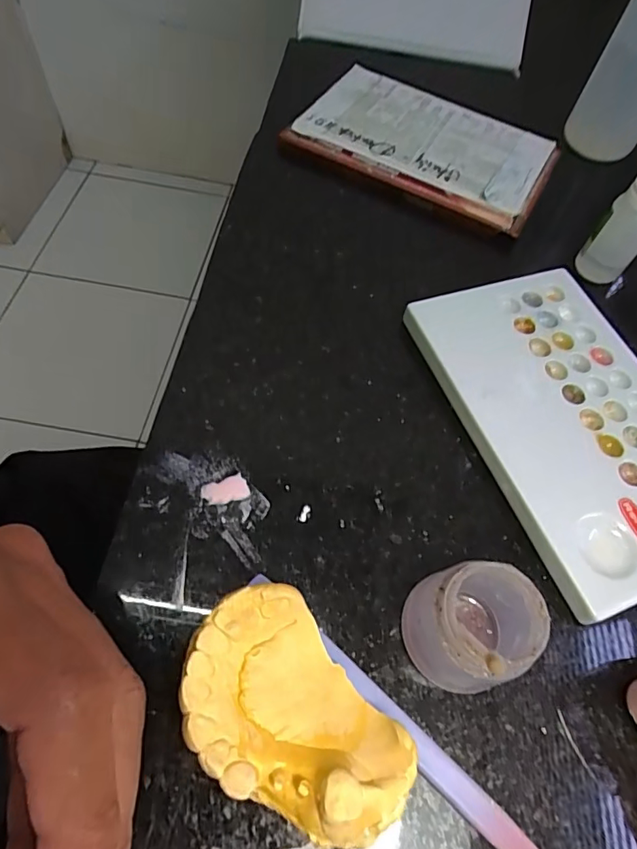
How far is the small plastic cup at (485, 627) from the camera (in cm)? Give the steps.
Endpoints: (400, 627), (550, 627)
True size ≈ 4.9 cm
Apparent size = 550 - 400 = 150 px
Focal length ≈ 500 px
Depth = focal length · true size / apparent size = 500 · 4.9 / 150 = 16.3 cm
